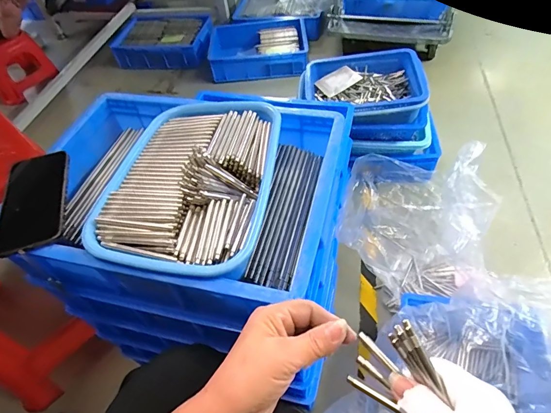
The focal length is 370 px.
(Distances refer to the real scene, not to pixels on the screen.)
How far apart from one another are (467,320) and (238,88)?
1.32m

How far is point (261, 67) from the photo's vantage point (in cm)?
149.7

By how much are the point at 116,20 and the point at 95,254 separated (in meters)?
1.72

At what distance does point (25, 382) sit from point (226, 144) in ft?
2.06

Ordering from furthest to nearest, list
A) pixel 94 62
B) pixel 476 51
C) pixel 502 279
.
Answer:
pixel 94 62
pixel 476 51
pixel 502 279

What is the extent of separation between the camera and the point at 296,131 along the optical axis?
0.56 m

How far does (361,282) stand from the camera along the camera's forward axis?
0.92 meters

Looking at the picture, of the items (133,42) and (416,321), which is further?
(133,42)

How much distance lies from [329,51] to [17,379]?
154.5 centimetres

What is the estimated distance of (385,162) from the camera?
1.04 metres

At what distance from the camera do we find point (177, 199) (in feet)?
1.50

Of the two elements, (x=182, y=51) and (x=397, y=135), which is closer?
(x=397, y=135)

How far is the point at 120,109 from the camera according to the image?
0.62 m

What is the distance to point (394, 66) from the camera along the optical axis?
106.4cm

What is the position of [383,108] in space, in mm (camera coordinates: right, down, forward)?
(278, -253, 954)

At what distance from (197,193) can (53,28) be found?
210.4 cm

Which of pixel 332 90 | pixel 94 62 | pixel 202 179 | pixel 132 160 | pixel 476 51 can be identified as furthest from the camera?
pixel 94 62

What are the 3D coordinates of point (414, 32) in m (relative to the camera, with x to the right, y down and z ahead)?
(0.516, -0.646, 1.372)

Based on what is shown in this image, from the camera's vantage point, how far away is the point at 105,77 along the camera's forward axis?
1564 mm

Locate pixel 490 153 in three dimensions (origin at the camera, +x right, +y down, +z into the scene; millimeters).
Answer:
(656, -162, 1130)

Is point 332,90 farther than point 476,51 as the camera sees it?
No

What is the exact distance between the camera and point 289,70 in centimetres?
152.1

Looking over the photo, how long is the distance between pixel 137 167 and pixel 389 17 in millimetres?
1294
